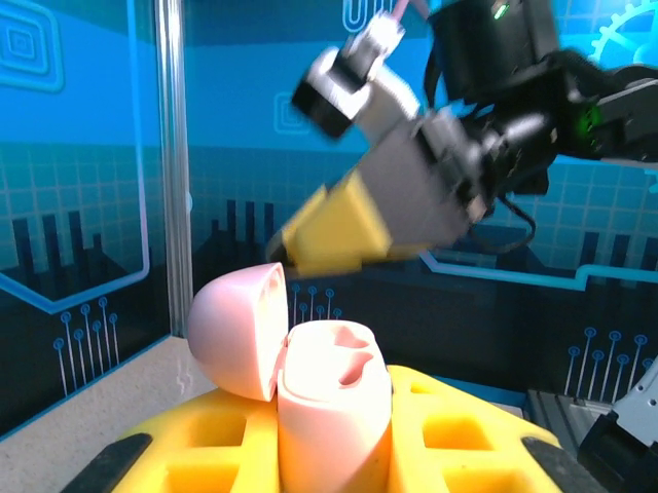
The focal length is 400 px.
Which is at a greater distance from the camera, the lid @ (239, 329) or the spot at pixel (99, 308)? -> the spot at pixel (99, 308)
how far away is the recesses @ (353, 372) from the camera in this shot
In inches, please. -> 2.9 in
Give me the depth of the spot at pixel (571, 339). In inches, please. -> 26.7 in
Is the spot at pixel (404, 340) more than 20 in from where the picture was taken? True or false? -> true
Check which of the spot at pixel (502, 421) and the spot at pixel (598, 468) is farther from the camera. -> the spot at pixel (598, 468)
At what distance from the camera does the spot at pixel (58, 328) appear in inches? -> 25.2 in
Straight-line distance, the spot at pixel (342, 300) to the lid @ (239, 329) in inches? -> 28.9 in
